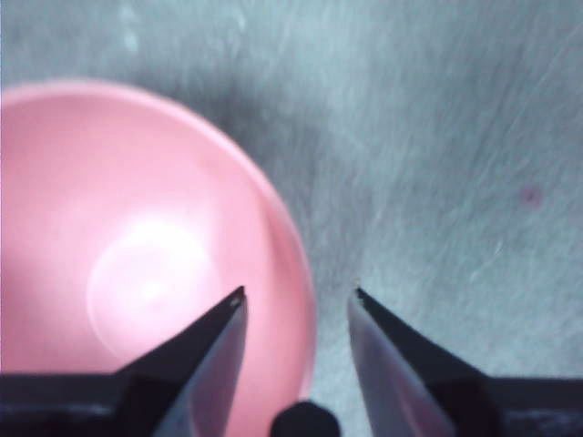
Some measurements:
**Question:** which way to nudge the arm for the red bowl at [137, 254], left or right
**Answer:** My answer: left.

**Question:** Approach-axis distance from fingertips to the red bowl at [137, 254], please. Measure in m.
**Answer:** Around 0.063 m forward.

